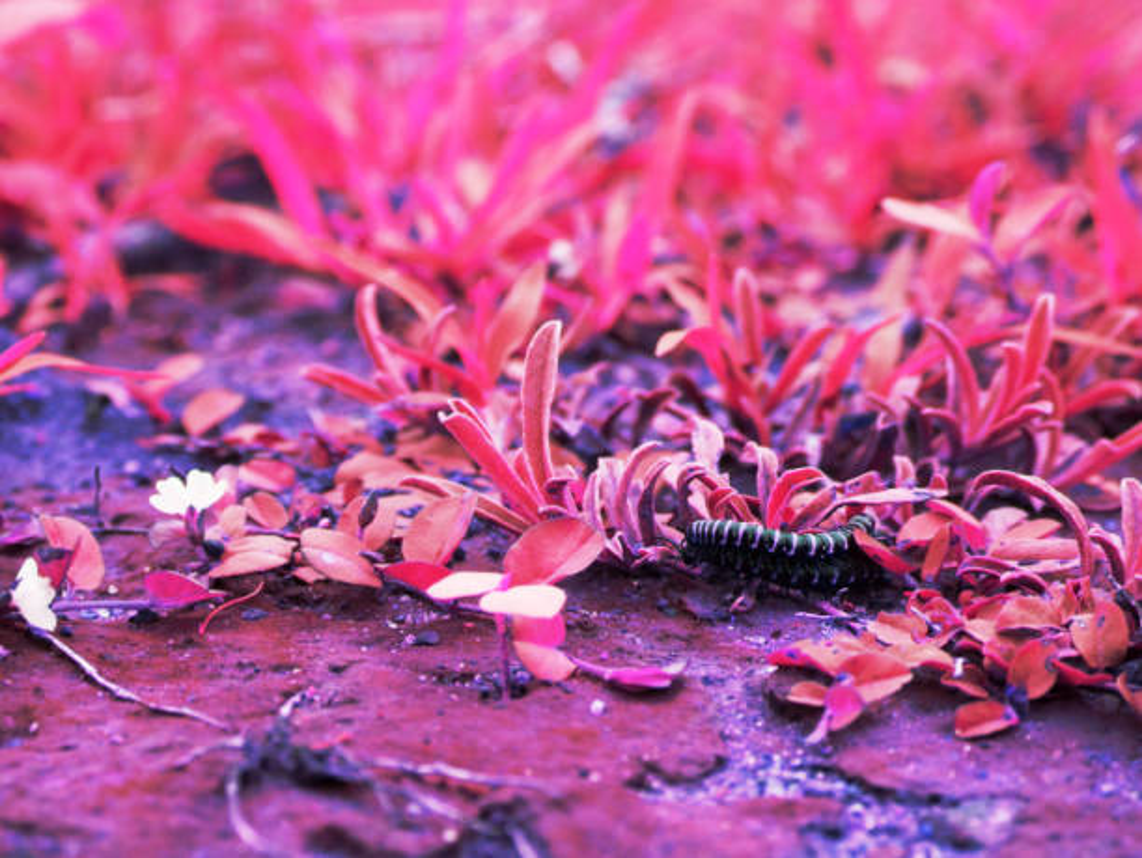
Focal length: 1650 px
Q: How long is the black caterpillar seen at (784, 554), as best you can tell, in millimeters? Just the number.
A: 37
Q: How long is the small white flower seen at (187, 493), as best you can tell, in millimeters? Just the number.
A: 14
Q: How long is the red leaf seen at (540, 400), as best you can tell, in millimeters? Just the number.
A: 32
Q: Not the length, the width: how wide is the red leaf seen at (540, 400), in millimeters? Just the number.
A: 6
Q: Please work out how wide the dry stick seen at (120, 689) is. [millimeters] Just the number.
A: 2
